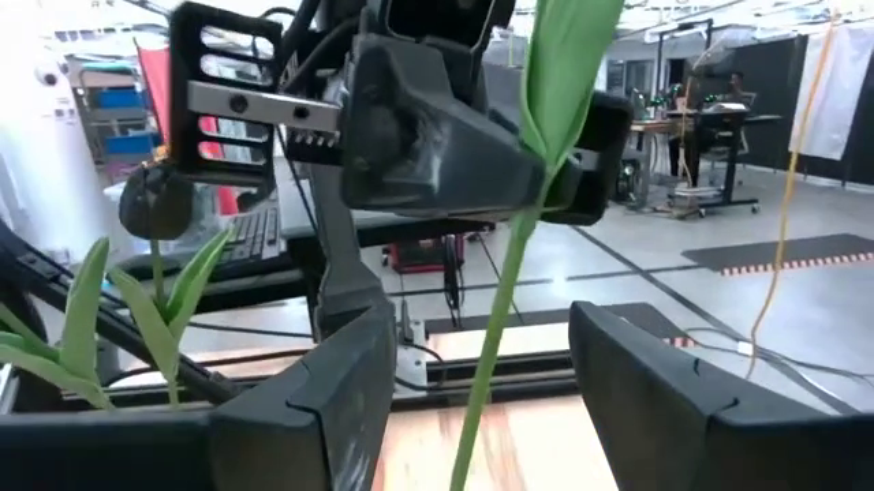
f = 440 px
1. Which way is the green stem seen at (526, 220) from the gripper, left or right?
right
2. What's the straight-line gap from fingertip to the broad leaf seen at (83, 299)?
0.256m
3. Tell me the along-axis distance from the gripper's tips to the green stem seen at (526, 220).
0.017m
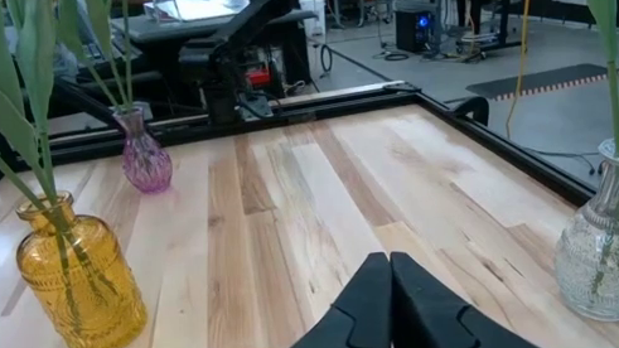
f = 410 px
4. Which way is the broad leaf seen at (0, 75) from the gripper, left or right?
left
5. Tell me the along-axis distance from the gripper's tips to the broad leaf seen at (0, 75).
0.129m
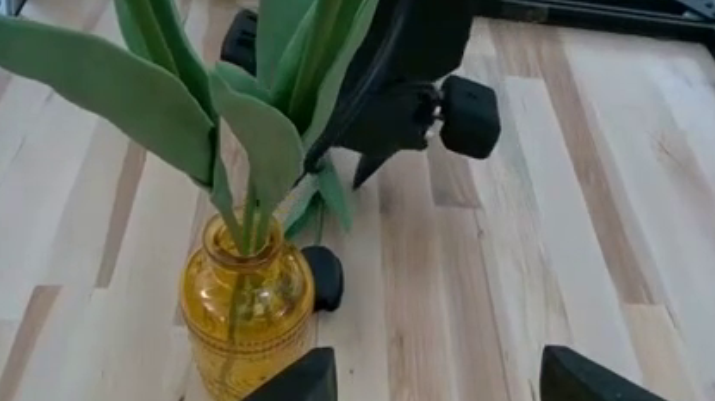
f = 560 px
6. Which way is the broad leaf seen at (102, 78) from the gripper, left or right?
left
7. Tell me the along-axis distance from the gripper's tips to the broad leaf seen at (102, 78).
0.014m
